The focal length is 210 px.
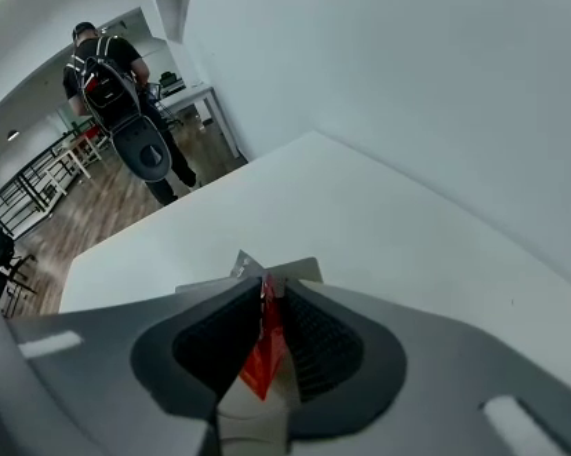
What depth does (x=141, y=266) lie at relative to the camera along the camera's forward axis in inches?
11.35

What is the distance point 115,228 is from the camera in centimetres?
190.5

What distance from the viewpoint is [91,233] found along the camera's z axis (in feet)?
6.504

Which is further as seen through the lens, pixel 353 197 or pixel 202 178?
pixel 202 178

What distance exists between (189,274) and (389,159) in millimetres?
322

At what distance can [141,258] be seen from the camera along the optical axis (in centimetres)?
29.9

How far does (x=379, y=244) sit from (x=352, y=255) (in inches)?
1.28

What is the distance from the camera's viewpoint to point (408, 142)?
9.01 inches

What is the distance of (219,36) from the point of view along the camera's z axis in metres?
0.586

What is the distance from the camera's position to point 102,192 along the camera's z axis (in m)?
2.622

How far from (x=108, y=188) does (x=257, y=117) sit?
10.718 feet

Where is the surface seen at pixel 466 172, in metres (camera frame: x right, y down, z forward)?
(0.198, -0.049, 0.180)

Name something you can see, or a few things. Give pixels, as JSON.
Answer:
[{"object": "small red packet", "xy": [259, 361]}]

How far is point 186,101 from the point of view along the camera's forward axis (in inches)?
57.69

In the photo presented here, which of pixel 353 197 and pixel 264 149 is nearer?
pixel 353 197

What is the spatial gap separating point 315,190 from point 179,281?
0.222 metres

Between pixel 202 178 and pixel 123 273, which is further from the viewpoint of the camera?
pixel 202 178

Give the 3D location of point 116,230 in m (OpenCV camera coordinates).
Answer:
(-1.763, 0.112, 1.862)
